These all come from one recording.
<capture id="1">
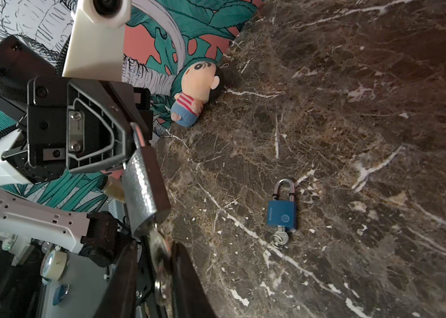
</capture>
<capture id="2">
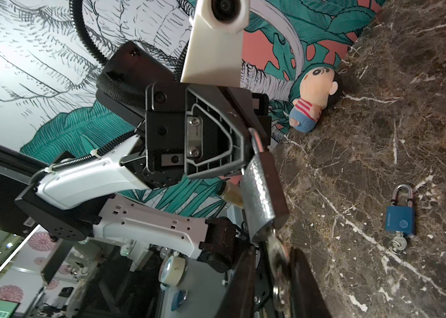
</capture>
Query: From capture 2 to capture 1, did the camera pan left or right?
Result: Right
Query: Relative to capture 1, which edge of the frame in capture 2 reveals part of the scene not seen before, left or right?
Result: Left
